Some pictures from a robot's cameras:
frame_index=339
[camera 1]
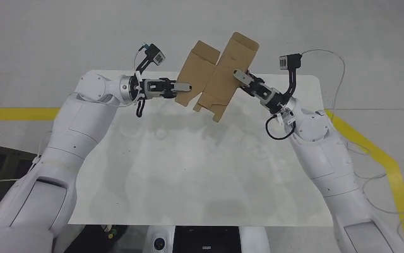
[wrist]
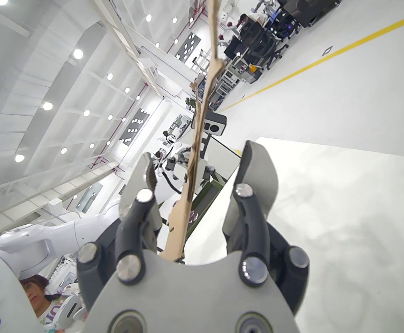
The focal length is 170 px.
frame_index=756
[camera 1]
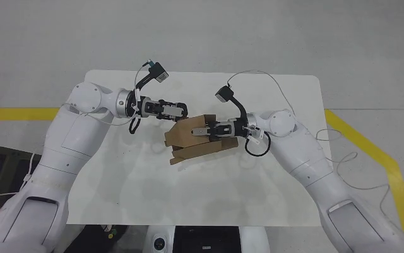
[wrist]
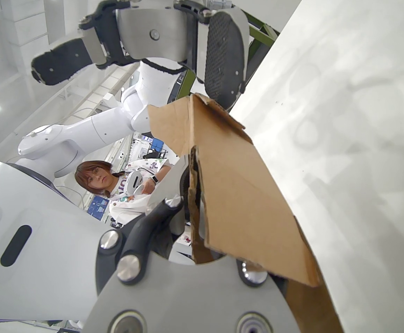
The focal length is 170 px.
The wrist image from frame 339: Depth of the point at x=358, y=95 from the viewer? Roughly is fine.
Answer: 1.1 m
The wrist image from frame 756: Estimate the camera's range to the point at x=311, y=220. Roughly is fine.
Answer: 0.2 m
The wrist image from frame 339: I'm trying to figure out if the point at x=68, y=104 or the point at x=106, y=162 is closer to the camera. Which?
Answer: the point at x=68, y=104
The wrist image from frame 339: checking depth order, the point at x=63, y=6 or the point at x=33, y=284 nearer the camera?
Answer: the point at x=33, y=284
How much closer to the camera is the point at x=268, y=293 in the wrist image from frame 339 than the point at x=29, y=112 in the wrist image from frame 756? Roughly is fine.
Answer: 3.6 m
